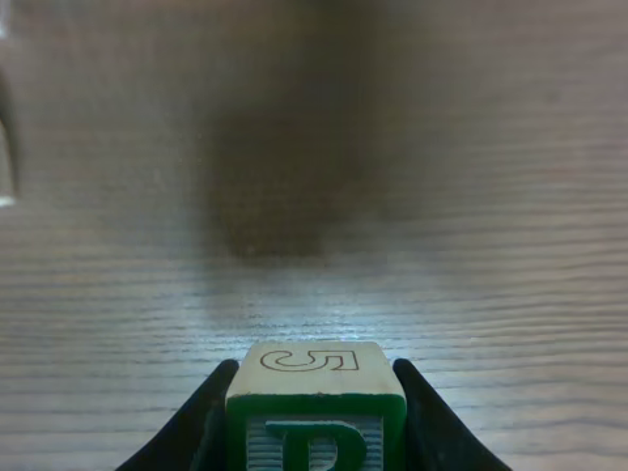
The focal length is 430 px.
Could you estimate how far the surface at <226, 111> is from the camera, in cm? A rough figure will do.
14
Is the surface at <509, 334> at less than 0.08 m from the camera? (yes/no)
no
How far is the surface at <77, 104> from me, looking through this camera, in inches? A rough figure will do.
6
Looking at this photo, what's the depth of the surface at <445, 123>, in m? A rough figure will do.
0.15
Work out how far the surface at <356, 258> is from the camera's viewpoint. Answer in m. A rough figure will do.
0.15
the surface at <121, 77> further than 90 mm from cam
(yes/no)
yes
